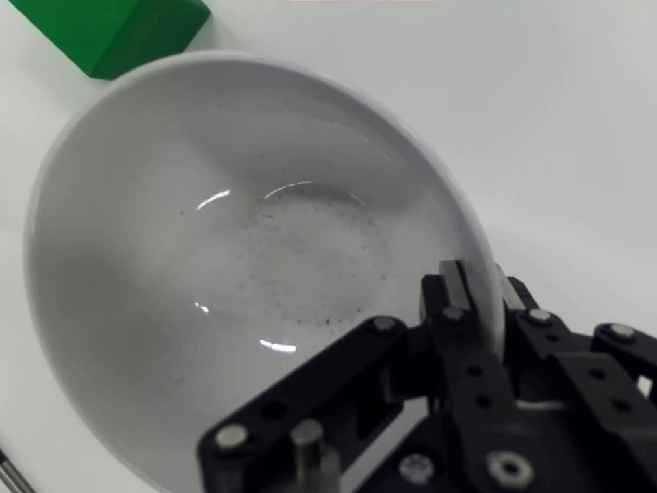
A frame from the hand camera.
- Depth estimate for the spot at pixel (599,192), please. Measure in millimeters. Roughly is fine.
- Roughly 226 millimeters.
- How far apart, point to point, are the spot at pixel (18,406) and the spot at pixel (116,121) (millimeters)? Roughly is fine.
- They're about 274 millimeters apart.
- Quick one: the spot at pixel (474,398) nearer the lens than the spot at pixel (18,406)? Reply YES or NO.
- YES
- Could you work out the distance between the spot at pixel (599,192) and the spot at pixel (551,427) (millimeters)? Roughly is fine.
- Approximately 178 millimeters.
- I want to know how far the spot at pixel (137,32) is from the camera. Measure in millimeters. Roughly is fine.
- The depth is 210 millimeters.
